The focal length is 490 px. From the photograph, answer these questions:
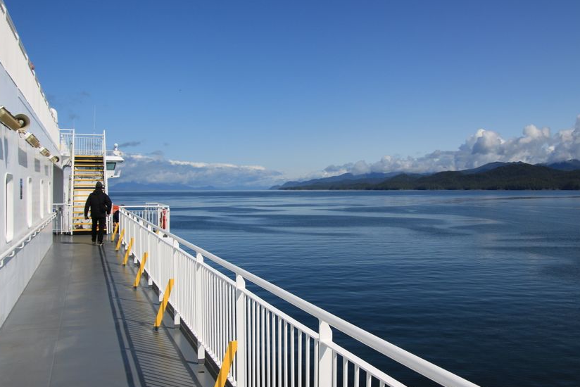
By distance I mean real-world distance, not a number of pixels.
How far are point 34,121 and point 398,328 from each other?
10.4 meters

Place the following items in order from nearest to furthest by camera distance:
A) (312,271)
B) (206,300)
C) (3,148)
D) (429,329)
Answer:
(206,300) < (3,148) < (429,329) < (312,271)

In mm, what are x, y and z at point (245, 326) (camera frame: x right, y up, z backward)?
(-398, -1184, -4397)

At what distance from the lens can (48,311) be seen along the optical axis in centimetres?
788

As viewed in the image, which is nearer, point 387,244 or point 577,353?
point 577,353

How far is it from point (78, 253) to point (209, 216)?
51.5m

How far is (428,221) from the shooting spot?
51.6m

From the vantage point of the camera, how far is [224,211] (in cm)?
7904

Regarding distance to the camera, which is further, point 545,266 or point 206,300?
point 545,266

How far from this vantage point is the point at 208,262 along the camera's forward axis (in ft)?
77.9

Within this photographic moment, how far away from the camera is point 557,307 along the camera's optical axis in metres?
15.6

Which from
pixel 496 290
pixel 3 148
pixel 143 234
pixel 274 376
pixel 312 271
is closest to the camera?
pixel 274 376

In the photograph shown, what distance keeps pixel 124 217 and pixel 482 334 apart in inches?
411

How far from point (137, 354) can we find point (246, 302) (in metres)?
2.20

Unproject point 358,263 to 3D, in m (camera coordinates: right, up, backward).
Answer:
(3.24, -3.31, -23.16)

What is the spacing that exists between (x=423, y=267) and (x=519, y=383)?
12862 mm

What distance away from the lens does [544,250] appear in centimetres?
2937

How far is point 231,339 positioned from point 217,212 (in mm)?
73505

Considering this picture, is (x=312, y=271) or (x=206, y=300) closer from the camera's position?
(x=206, y=300)

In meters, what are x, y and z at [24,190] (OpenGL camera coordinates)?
(-5.26, 0.06, -9.84)

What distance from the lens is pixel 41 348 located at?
606cm

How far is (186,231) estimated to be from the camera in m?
42.9

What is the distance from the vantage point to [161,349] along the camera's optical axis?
6.00 meters
